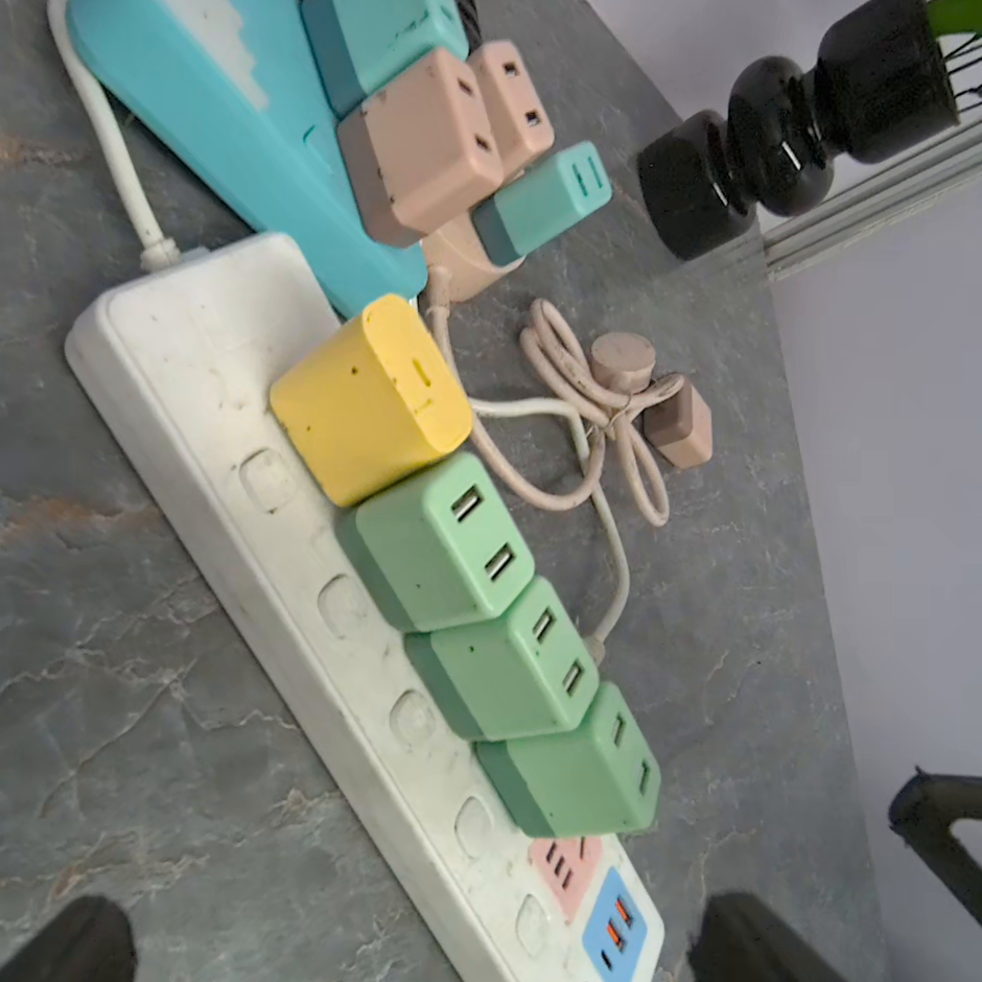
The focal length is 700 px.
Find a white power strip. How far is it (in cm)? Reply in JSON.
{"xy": [180, 348], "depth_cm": 19.2}
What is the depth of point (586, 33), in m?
0.520
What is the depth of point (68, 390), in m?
0.199
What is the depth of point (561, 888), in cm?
25.5
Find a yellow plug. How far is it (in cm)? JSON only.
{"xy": [368, 404], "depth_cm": 18.9}
